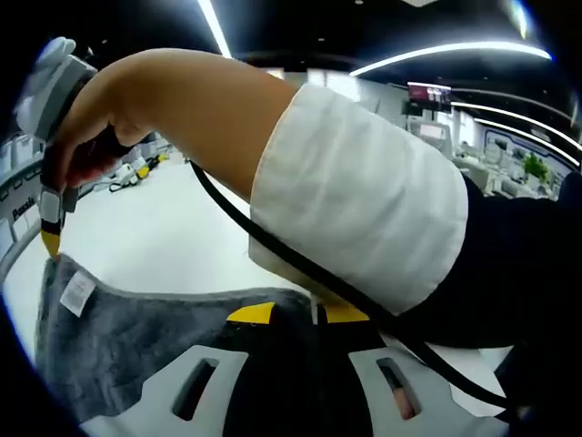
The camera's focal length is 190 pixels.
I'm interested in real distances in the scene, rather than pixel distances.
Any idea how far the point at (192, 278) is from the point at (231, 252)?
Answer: ~5.6 cm
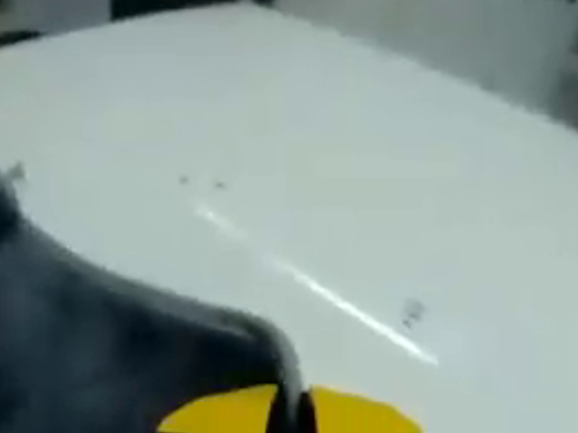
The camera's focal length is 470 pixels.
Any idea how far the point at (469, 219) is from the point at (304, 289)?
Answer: ~20.3 cm
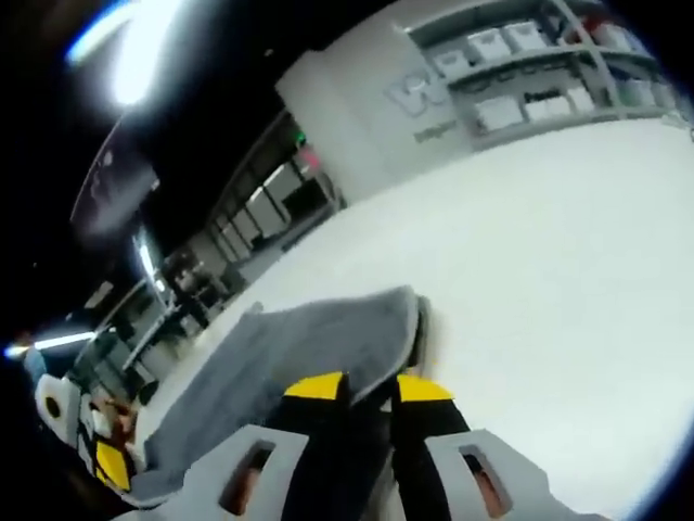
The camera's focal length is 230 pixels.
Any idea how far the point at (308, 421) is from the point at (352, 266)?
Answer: ~29.2 cm
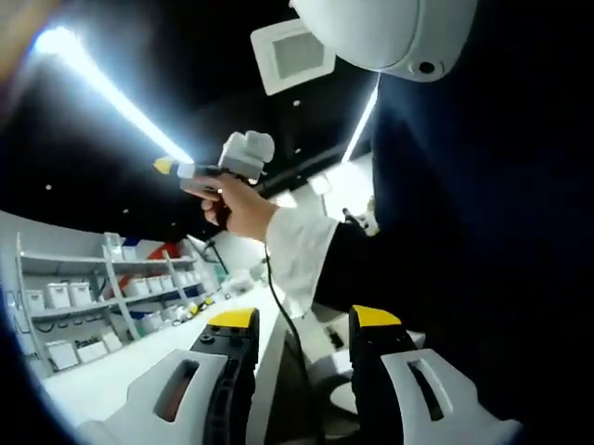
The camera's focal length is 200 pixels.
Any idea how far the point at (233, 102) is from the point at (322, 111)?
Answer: ~166.2 cm
